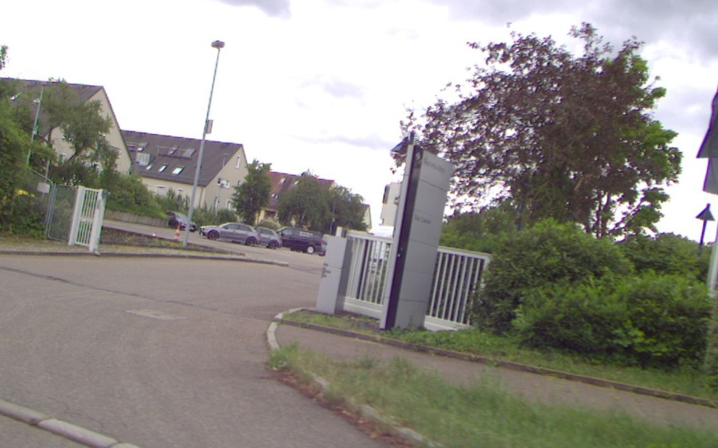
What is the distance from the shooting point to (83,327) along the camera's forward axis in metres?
9.12

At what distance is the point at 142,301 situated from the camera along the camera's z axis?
505 inches

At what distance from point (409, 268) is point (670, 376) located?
4.25 meters

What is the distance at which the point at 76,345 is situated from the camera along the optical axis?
7778 millimetres

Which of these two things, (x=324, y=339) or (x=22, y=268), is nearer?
(x=324, y=339)

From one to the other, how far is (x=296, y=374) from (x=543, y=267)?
18.3ft

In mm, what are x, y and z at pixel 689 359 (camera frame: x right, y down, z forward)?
(4854, 1941, 10810)

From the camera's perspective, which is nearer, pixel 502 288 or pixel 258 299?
pixel 502 288

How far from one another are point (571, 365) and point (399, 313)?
294 cm

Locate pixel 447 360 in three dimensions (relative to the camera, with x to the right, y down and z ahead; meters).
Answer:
(1.26, 1.92, 10.34)

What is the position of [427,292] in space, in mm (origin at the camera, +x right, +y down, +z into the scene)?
(1233, 1224, 13041)

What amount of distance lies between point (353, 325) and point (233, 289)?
5982 mm

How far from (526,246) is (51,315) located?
7.51m

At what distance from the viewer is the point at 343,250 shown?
14.3 m

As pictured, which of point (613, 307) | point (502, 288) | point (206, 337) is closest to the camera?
point (206, 337)

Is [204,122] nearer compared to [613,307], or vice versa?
[613,307]

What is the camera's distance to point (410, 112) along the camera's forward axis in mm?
15052

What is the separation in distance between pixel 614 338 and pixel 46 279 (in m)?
11.4

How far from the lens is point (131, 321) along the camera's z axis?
33.6 feet

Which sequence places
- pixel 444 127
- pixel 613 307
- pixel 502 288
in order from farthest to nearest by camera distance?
pixel 444 127
pixel 502 288
pixel 613 307

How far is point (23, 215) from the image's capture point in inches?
905

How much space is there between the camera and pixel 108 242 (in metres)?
23.9

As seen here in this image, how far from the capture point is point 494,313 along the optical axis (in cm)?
1201
